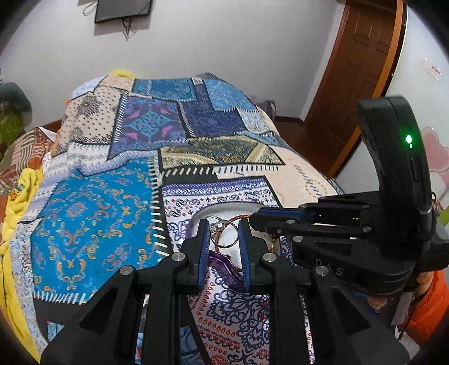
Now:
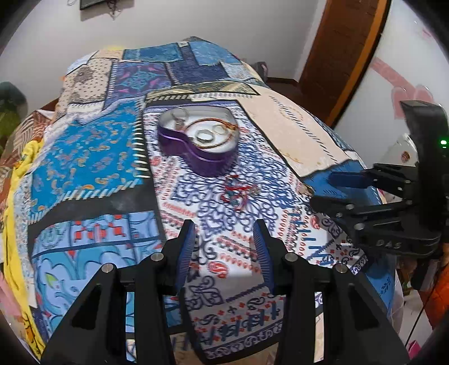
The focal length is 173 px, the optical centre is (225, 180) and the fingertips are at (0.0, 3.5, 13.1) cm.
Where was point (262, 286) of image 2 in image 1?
out of view
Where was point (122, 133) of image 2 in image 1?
[136, 216]
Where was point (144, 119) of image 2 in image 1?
[164, 207]
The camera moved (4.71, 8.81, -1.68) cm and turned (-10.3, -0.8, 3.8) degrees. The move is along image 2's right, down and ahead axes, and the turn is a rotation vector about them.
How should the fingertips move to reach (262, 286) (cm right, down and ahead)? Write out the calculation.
In image 1: out of view, so can't triangulate
Depth ≈ 11.9 cm
Right of the camera ≈ 3.0 cm
Down from the camera ≈ 8.5 cm
Offset = (right, down, depth) − fingertips = (3.0, 8.5, 11.9) − (0.0, 3.5, 13.1) = (3.0, 5.0, -1.2) cm
Would the fingertips close on that exact spot? no
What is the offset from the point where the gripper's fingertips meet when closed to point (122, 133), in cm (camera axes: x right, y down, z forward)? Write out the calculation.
In image 1: (136, 216)
Lens distortion: too large to triangulate
Depth ≈ 22.1 cm
Right of the camera ≈ -15.6 cm
Down from the camera ≈ -7.1 cm
Offset = (right, down, depth) − fingertips = (-15.6, -7.1, 22.1) − (0.0, 3.5, 13.1) = (-15.6, -10.6, 9.0) cm
Would the fingertips close on that exact spot? no
